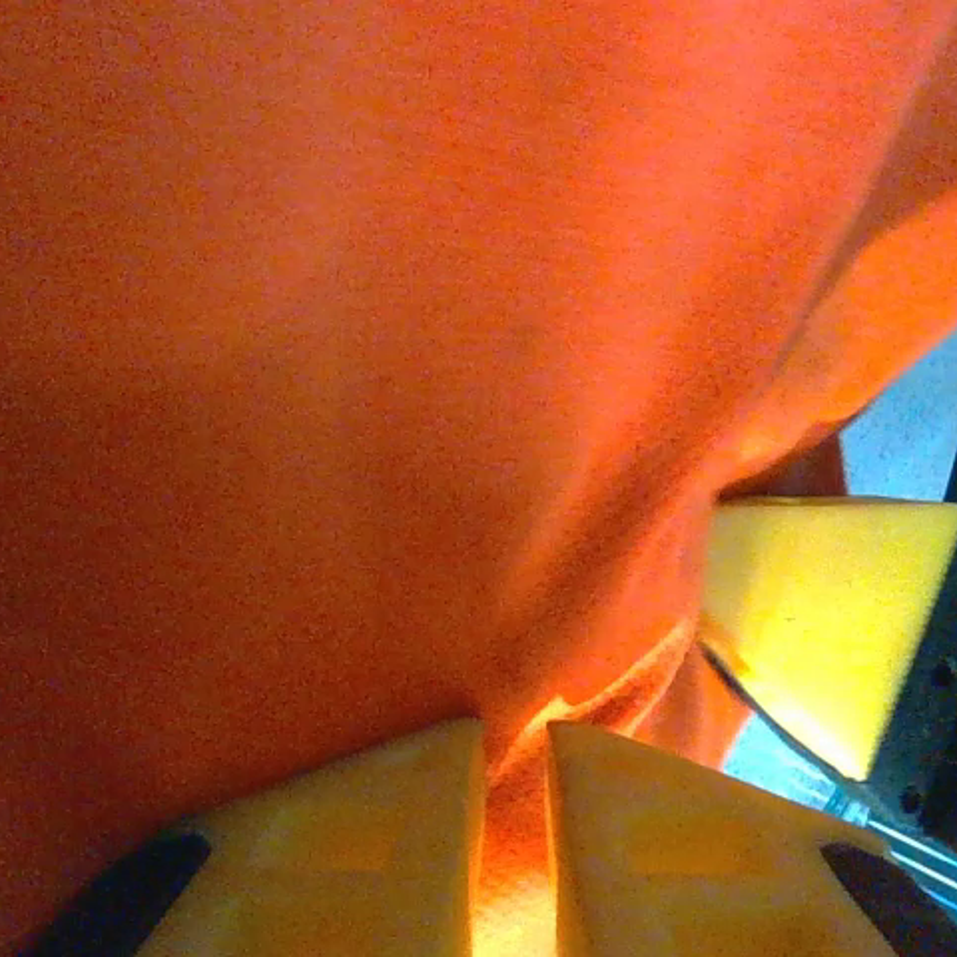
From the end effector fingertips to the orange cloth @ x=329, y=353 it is 5cm.
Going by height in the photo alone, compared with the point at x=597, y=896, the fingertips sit higher.
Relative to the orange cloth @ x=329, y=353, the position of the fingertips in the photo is lower.
